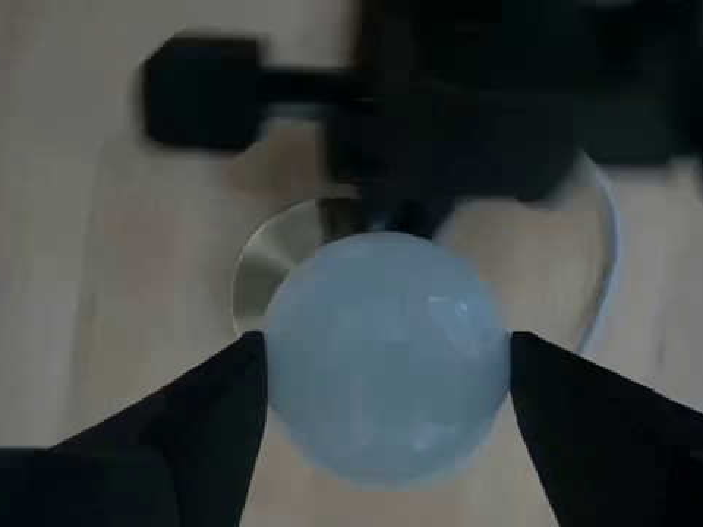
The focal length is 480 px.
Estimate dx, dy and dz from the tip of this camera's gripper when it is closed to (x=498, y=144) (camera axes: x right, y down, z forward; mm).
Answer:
(26, -47, 4)

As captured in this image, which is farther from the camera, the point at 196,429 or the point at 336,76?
the point at 336,76

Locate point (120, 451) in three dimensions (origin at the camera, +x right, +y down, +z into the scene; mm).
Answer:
(-27, 22, 56)

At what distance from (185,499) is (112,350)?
0.20 meters

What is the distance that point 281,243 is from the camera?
0.24m

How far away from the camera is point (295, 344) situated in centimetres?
10.1

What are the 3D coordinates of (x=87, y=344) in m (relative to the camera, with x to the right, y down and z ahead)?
(-0.131, 0.040, 0.232)

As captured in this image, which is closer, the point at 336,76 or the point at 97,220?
the point at 336,76

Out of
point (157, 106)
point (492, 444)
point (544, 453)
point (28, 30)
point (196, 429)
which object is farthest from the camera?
point (492, 444)

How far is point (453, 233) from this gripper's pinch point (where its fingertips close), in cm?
15.2

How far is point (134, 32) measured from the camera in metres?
0.22

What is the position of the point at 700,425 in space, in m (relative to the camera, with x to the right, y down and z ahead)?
(0.047, 0.022, 0.064)

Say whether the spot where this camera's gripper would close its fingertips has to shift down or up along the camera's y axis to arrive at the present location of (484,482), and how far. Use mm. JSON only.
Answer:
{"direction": "down", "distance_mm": 102}

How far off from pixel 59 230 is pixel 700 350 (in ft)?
1.15

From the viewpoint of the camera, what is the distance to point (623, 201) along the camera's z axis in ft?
0.85

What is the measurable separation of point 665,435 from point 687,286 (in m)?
0.25

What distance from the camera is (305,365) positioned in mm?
100

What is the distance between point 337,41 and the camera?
23.5cm

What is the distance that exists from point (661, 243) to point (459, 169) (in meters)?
0.20

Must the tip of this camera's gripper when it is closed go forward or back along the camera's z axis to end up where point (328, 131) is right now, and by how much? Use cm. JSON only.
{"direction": "forward", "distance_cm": 6.2}

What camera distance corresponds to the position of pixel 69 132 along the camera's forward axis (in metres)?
0.22

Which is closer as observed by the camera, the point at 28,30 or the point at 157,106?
the point at 157,106

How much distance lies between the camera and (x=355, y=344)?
10.0cm

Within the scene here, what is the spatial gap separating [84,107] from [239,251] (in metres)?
0.10

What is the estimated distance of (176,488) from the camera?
60 millimetres

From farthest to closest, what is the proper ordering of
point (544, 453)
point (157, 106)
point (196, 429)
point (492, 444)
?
point (492, 444) → point (157, 106) → point (544, 453) → point (196, 429)

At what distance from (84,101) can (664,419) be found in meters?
0.25
